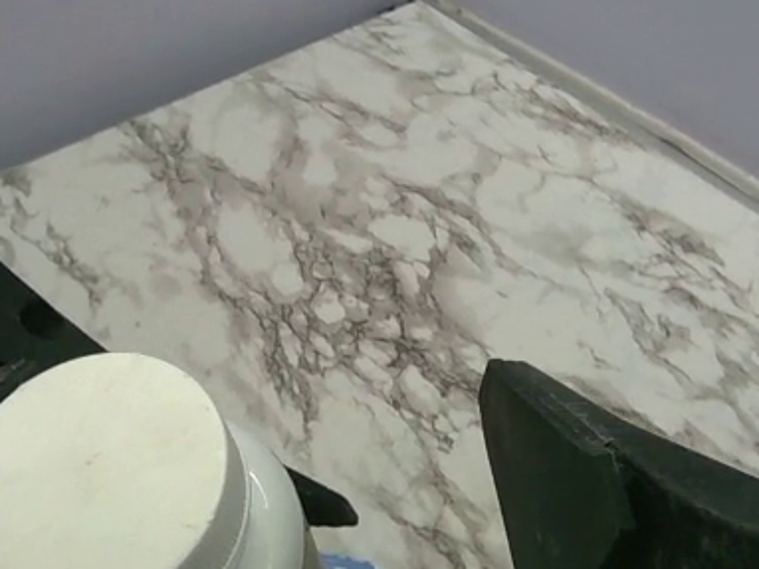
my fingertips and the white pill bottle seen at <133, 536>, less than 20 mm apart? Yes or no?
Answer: No.
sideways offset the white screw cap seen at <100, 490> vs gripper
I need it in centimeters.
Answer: left: 2.0
